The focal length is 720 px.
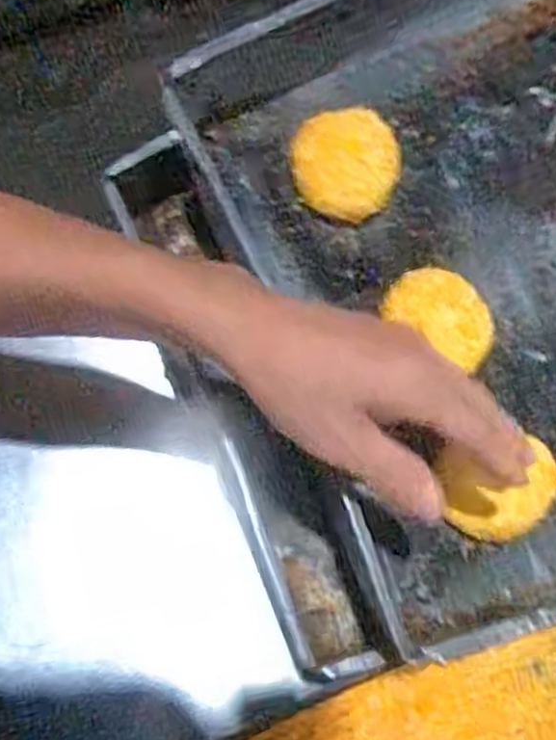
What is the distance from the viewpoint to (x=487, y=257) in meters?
0.471

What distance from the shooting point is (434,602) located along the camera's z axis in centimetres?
40.3

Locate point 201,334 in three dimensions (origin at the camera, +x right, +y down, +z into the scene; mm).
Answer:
(-34, -14, 314)

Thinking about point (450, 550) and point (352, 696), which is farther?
point (352, 696)

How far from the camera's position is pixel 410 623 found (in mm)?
396

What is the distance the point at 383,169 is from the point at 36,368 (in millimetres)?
310

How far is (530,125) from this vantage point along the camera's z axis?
493mm

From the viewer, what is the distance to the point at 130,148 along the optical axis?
472mm

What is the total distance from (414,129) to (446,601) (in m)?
0.298

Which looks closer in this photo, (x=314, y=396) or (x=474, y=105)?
(x=314, y=396)

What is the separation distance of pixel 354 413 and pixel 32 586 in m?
0.352

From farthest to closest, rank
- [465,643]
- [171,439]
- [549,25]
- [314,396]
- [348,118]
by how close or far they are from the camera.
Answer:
[171,439]
[549,25]
[348,118]
[465,643]
[314,396]

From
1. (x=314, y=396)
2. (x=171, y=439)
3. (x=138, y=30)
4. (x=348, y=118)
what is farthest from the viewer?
(x=171, y=439)

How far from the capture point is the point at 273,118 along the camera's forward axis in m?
0.482

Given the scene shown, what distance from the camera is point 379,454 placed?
314 millimetres

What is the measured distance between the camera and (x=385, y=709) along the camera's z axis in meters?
0.482

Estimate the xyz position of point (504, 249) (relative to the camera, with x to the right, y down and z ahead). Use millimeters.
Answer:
(142, -74, 472)

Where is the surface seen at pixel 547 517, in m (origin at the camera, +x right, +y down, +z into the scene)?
(0.160, 0.089, 0.428)

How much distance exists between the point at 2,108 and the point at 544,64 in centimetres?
34.3

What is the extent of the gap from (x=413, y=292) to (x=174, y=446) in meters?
0.241

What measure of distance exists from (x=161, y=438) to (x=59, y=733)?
23.6 cm

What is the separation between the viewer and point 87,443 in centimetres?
57.4
